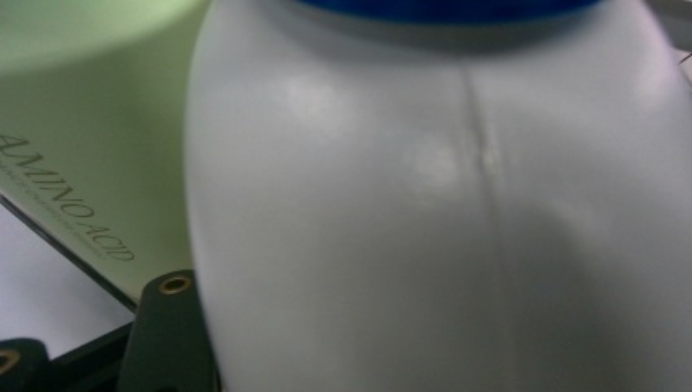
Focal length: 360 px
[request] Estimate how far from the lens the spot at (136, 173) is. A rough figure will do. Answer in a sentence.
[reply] It's roughly 9 cm from the lens.
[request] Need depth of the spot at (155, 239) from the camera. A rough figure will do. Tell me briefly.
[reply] Somewhere near 10 cm.
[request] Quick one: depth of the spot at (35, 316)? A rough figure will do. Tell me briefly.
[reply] 22 cm or so.
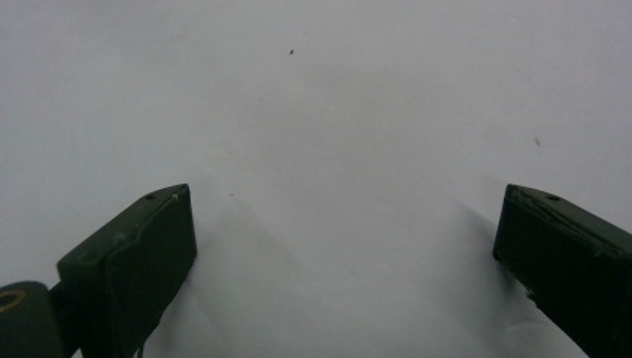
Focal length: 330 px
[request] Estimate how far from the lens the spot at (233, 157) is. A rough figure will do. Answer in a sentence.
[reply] It's roughly 11 cm from the lens.
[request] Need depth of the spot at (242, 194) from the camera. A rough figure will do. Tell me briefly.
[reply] Somewhere near 11 cm.
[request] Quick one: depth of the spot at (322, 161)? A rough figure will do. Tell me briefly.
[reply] 11 cm or so.
